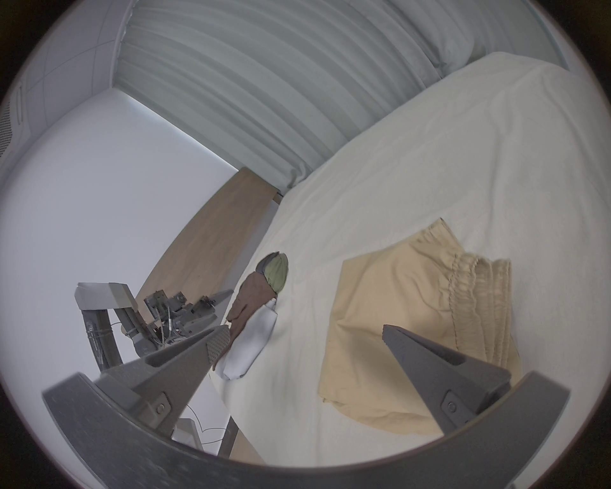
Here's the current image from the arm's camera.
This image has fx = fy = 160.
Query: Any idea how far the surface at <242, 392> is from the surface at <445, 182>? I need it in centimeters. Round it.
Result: 69 cm
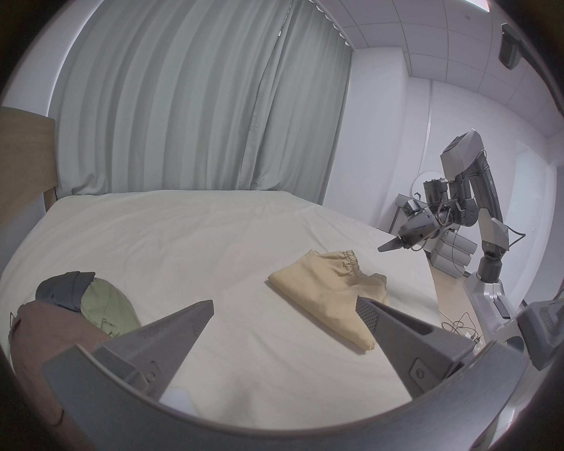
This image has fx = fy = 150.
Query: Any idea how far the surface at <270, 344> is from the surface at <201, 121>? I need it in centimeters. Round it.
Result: 125 cm
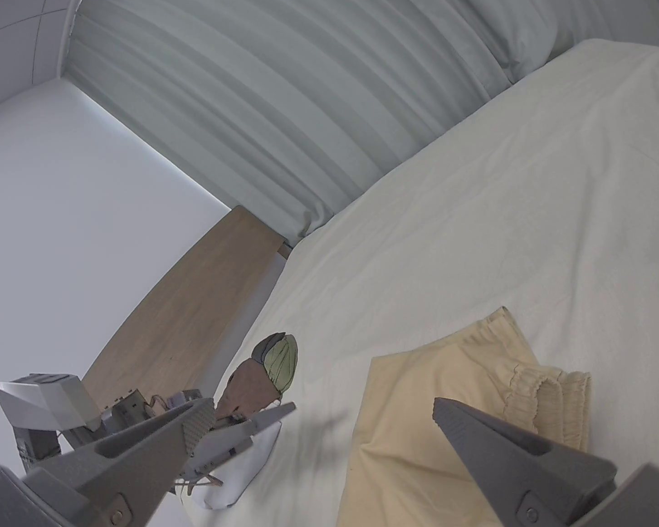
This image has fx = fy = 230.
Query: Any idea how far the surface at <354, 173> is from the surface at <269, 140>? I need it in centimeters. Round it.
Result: 49 cm
